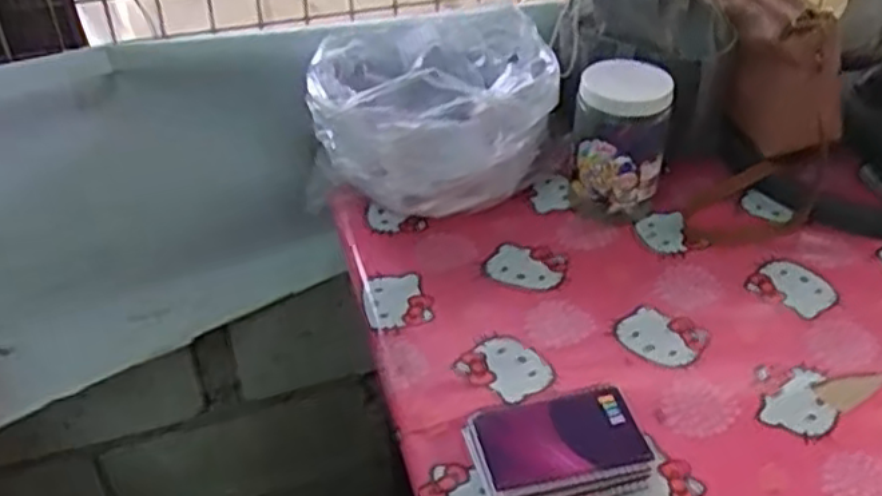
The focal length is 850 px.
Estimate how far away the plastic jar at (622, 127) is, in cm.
94.8
